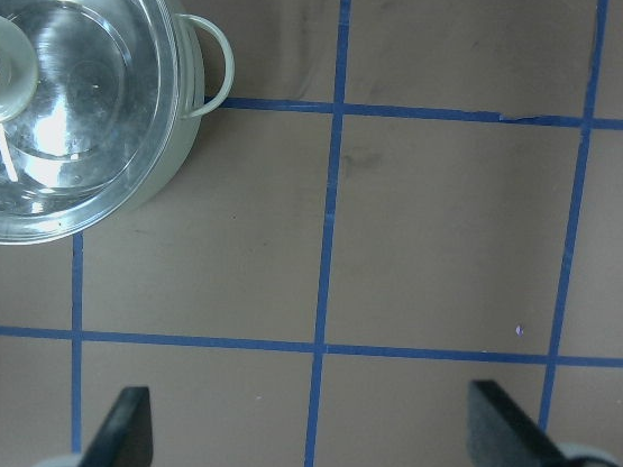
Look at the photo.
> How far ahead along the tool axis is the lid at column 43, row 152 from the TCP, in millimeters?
~241 millimeters
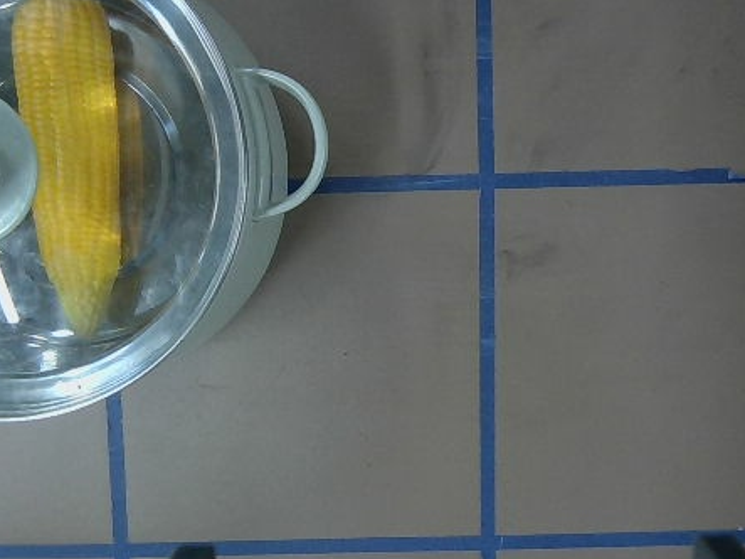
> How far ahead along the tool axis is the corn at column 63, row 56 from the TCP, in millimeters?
~227 millimeters
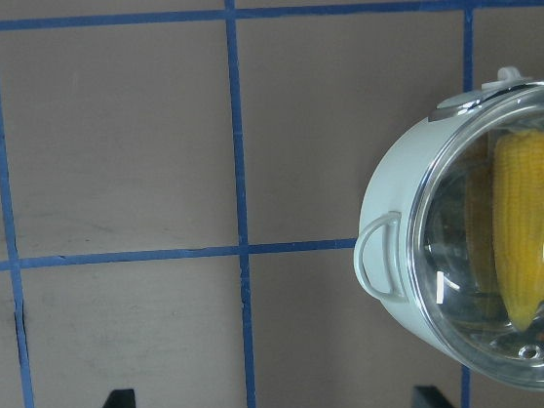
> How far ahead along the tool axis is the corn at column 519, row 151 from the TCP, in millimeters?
~236 millimeters
